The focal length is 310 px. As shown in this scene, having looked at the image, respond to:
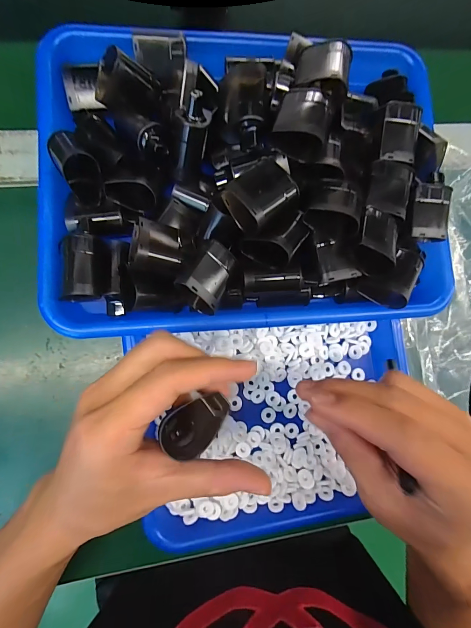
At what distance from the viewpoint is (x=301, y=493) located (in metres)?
0.27

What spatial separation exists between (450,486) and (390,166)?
21.9 cm

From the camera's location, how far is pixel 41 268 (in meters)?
0.22

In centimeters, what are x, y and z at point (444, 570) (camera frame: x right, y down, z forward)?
(12.3, 15.1, 18.1)

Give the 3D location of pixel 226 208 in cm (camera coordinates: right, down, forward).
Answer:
(-0.6, -7.3, 21.4)

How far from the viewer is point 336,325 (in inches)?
11.60

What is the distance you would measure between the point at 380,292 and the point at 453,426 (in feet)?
0.36

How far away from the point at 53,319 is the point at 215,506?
20.0 centimetres

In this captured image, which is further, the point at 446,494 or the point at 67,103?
the point at 67,103

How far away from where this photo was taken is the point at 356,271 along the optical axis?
233 millimetres

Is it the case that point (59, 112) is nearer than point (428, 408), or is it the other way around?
point (428, 408)

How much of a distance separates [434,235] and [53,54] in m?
0.33

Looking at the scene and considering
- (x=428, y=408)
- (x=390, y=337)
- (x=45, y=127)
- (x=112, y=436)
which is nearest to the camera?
(x=112, y=436)

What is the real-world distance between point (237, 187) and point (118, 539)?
0.31 meters

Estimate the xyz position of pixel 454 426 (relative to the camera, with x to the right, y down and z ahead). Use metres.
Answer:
(0.110, 0.056, 0.154)

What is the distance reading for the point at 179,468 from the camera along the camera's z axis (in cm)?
15.5

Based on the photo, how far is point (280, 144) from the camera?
8.42 inches

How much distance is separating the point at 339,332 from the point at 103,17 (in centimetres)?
73.3

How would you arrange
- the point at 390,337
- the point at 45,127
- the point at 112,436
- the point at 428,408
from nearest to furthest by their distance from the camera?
the point at 112,436
the point at 428,408
the point at 45,127
the point at 390,337

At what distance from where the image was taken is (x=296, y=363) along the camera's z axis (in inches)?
11.27

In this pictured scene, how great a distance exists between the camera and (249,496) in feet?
0.89

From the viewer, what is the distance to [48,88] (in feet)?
0.79
